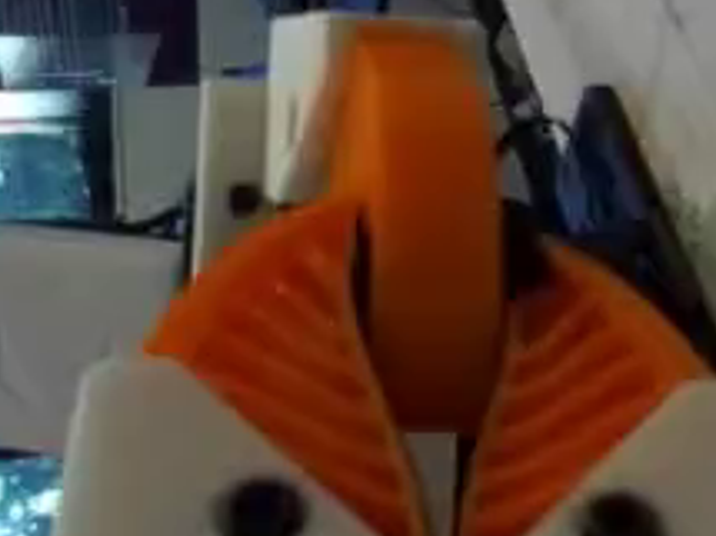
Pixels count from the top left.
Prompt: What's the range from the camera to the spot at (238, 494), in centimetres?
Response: 14.9 centimetres.

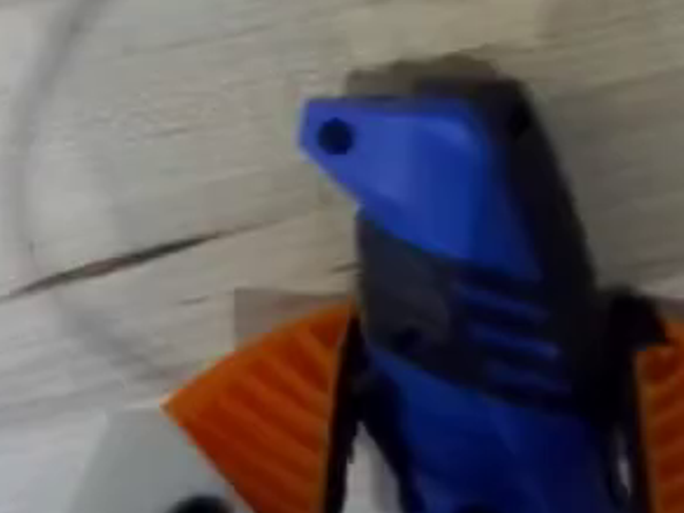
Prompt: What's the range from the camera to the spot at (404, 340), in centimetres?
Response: 17.1 centimetres.

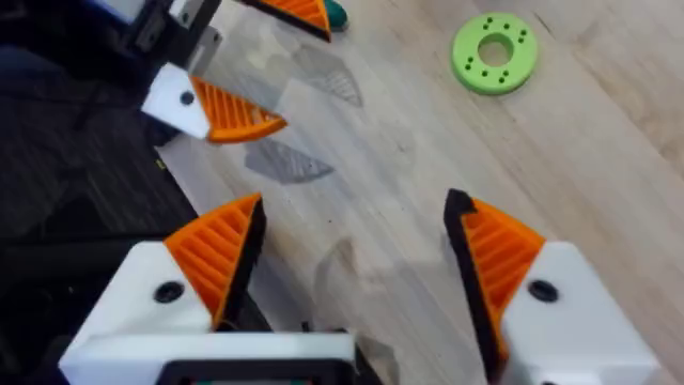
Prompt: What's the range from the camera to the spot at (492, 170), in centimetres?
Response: 42.7 centimetres.

